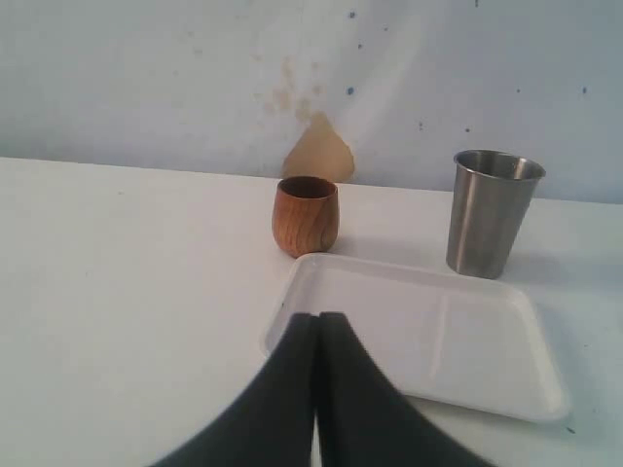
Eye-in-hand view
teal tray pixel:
No teal tray in view.
deeper object, the surface at (x=402, y=265) vs the surface at (x=540, y=447):
surface at (x=402, y=265)
wooden cup pixel:
(x=307, y=215)
the surface at (x=221, y=160) observed depth (centimeters):
79.2
